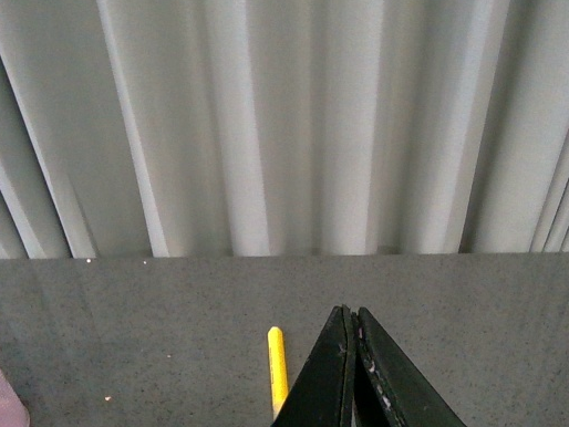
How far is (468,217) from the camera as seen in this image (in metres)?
0.64

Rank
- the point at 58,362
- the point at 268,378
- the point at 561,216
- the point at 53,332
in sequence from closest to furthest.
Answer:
the point at 268,378 < the point at 58,362 < the point at 53,332 < the point at 561,216

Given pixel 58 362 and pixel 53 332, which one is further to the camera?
pixel 53 332

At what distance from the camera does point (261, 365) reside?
45.1 cm

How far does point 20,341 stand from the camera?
502 mm

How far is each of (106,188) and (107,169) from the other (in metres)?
0.03

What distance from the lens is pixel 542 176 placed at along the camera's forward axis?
1.771 feet

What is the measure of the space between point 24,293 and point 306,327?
0.37 m

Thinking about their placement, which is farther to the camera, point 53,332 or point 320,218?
point 320,218

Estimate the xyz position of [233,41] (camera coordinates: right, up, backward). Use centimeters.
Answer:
(-5.6, 18.9, -48.8)

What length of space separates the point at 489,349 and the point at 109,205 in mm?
529

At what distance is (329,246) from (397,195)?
12.5 cm

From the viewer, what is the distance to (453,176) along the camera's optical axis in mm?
552

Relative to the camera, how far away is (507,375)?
1.392 ft

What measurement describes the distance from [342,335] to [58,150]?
0.56 meters

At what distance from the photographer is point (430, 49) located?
1.732ft

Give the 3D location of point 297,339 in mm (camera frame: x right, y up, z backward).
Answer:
(14, -138, -483)

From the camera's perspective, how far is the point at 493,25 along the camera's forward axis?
45.5 centimetres

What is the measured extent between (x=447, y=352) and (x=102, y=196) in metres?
0.49

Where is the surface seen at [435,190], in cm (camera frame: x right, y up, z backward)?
(20.2, 3.0, -58.2)

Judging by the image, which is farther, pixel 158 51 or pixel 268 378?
pixel 158 51

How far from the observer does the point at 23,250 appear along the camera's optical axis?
655 mm

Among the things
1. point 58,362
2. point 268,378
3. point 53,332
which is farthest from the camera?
point 53,332
